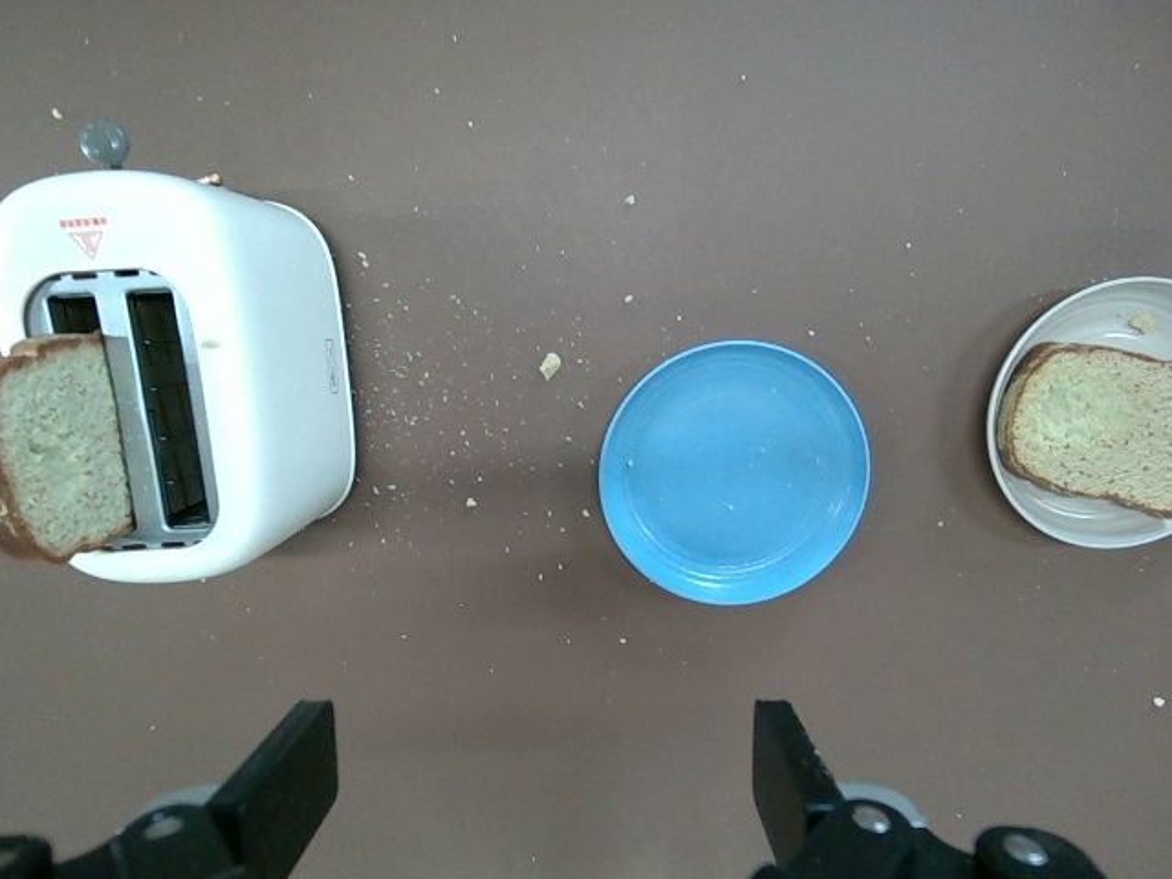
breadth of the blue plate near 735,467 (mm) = 197
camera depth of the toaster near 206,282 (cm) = 36
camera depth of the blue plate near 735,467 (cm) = 53
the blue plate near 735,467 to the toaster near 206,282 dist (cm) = 36
